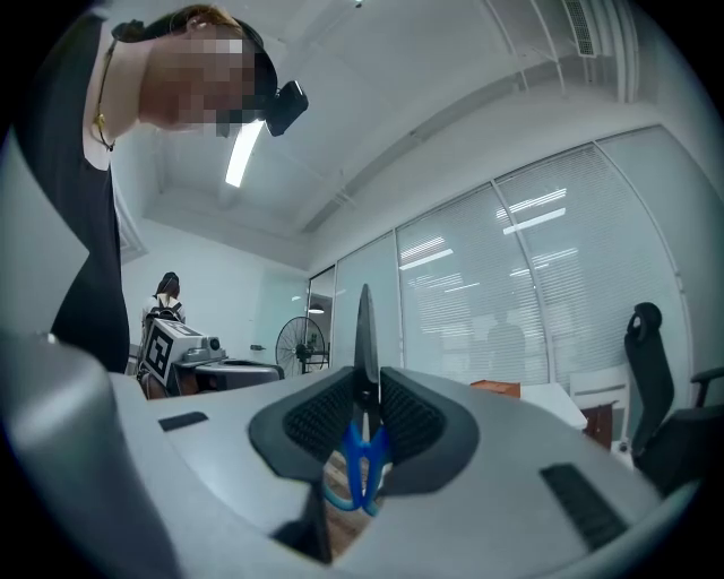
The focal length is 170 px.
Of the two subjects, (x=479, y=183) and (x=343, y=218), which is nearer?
(x=479, y=183)

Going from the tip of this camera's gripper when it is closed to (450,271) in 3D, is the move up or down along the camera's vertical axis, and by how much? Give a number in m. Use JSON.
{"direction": "up", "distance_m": 0.155}

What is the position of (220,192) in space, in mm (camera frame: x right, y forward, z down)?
(-2499, 2185, -1578)

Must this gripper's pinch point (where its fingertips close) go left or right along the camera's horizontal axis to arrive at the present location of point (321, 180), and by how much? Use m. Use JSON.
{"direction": "left", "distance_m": 0.658}

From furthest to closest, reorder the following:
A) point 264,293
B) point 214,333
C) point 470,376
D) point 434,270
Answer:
point 264,293
point 214,333
point 434,270
point 470,376

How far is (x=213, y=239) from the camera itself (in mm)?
2228

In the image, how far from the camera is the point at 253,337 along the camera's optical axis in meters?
2.27

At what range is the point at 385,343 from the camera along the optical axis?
5.301ft

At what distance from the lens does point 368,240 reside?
2.13 metres

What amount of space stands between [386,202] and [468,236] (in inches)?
47.27

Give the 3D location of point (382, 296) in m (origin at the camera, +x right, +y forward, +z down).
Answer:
(0.189, 1.780, 0.133)

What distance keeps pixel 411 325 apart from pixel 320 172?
2.50 m

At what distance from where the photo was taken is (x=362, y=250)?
2205mm

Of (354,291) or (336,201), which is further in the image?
(336,201)

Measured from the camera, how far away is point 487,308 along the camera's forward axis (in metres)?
1.05

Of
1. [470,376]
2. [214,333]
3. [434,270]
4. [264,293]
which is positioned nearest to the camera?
[470,376]

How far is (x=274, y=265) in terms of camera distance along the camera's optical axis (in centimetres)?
285.8

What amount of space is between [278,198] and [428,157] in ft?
8.40

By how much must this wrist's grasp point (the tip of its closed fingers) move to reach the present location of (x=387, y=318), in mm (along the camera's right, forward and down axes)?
(231, 1562, 288)

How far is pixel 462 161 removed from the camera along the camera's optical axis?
4.619ft

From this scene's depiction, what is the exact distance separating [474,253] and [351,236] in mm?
1688

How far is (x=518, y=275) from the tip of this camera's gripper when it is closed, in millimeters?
1344

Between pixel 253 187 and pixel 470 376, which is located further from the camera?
pixel 253 187

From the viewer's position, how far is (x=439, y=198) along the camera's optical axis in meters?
1.51

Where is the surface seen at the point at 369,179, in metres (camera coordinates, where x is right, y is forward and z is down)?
(0.069, 2.503, -1.707)

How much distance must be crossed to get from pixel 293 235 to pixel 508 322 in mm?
3662

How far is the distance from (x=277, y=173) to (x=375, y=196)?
1.61m
